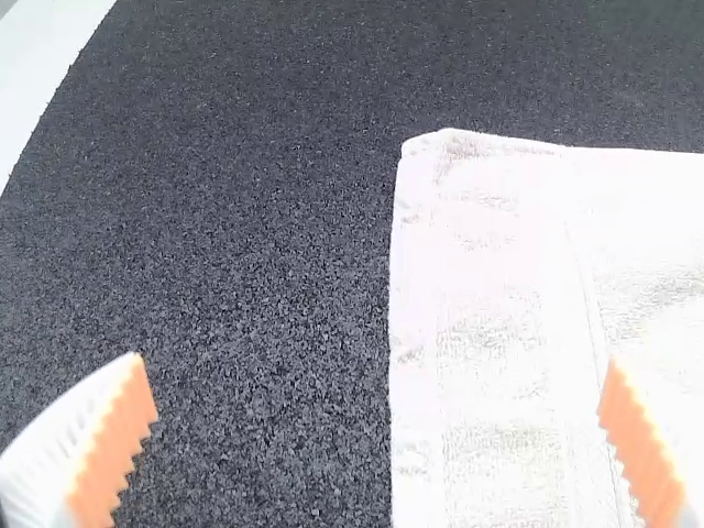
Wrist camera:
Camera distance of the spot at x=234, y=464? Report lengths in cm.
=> roughly 21.0 centimetres
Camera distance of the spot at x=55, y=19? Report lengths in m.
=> roughly 0.457 metres
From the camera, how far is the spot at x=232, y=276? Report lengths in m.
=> roughly 0.261 metres
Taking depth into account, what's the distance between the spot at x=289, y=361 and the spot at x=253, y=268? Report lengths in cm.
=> roughly 5.0 centimetres
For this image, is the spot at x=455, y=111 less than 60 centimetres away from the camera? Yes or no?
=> yes
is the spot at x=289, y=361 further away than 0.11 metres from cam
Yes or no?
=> yes
